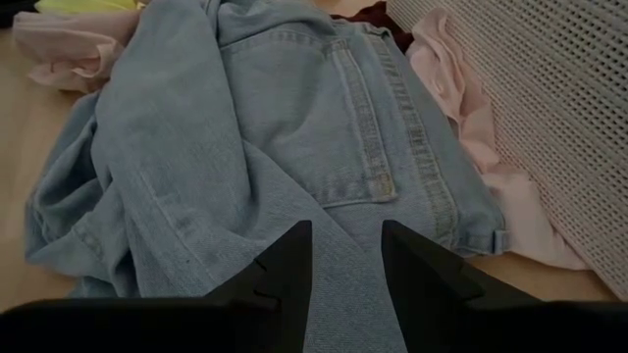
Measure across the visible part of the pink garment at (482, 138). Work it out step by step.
True size ≈ 19.9 cm
Edges: (418, 23), (553, 265)
Apparent size = sqrt((553 - 418)^2 + (265 - 23)^2) = 277 px
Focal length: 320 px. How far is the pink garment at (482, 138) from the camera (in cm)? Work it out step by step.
Depth = focal length * true size / apparent size = 320 * 19.9 / 277 = 23.0 cm
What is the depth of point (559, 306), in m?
0.037
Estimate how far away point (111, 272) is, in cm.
18.3
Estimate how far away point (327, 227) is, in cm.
16.6
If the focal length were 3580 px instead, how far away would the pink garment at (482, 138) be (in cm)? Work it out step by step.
Depth = focal length * true size / apparent size = 3580 * 19.9 / 277 = 257.2 cm
